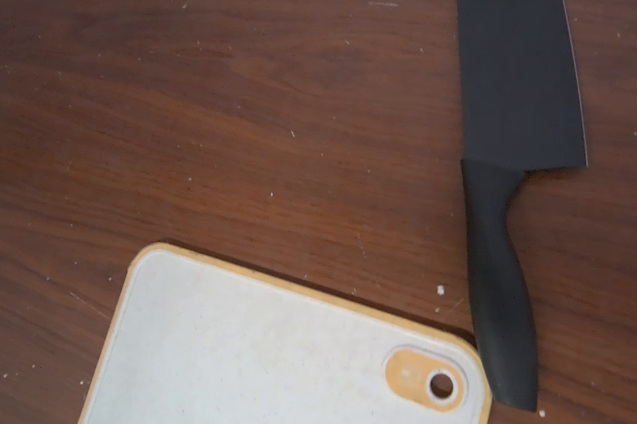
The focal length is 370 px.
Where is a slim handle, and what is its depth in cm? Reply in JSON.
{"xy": [503, 319], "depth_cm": 19.0}
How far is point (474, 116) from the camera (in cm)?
22.9
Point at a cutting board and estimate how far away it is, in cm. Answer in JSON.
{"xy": [321, 405], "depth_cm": 22.0}
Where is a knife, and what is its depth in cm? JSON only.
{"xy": [518, 62], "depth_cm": 22.9}
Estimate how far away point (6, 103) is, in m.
0.357
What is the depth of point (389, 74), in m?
0.254
